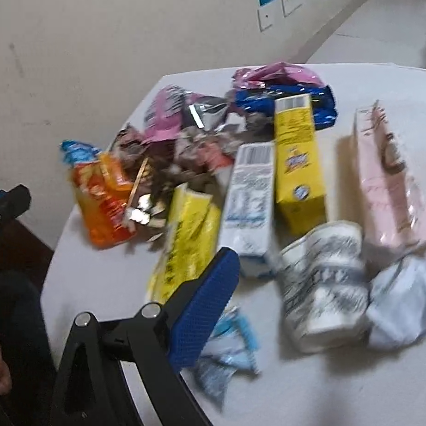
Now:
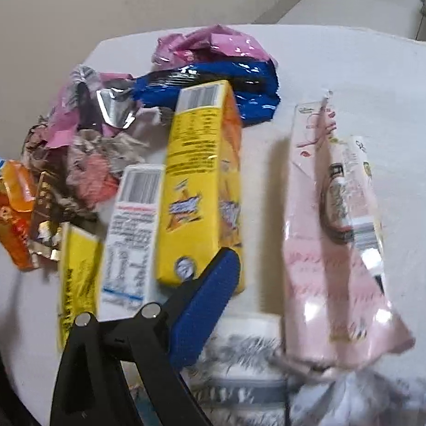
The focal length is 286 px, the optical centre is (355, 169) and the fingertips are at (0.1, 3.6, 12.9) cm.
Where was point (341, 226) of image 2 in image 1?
[397, 163]
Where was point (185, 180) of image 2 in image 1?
[295, 146]
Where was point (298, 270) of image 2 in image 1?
[372, 194]
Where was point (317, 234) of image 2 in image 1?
[381, 174]
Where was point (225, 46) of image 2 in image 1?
[296, 75]
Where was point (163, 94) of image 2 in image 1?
[261, 103]
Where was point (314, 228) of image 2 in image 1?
[379, 171]
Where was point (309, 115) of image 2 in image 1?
[366, 114]
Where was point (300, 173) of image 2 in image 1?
[365, 144]
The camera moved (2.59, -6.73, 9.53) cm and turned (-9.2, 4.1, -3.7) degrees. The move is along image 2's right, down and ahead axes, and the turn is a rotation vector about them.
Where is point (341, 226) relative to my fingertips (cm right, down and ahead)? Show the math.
In image 1: (397, 163)
Lens distortion: small
Corrected for the turn = (397, 163) rotated by (9.2, -4.1, 3.7) degrees = (379, 119)
Disparity in y = 119 − 226 = -107 px
Pixels from centre = 119 − 169 = -50 px
Depth = (focal length × move down − pixels from centre × move ahead) ÷ disparity = (286 × (-6.73) − (-50) × 9.53) ÷ (-107) = (-1924.78 − (-476.5)) ÷ (-107) = -1448.28 ÷ (-107) = 13.5 cm
Right of the camera = (x − centre x) × depth ÷ focal length = (341 − 355) × 13.5 ÷ 286 = -0.7 cm
Down from the camera = (y − centre y) × depth ÷ focal length = (226 − 169) × 13.5 ÷ 286 = 2.7 cm
Offset = (right, down, depth) − fingertips = (-0.7, 2.7, 13.5) − (0.1, 3.6, 12.9) = (-0.8, -0.9, 0.6) cm
Between the fingers? maybe
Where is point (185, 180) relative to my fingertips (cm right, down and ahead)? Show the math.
In image 1: (295, 146)
Lens distortion: too large to triangulate
Depth by eye ≈ 13.4 cm
Right of the camera ≈ -9.1 cm
Down from the camera ≈ 0.6 cm
Offset = (right, down, depth) − fingertips = (-9.1, 0.6, 13.4) − (0.1, 3.6, 12.9) = (-9.2, -3.0, 0.5) cm
Between the fingers? no
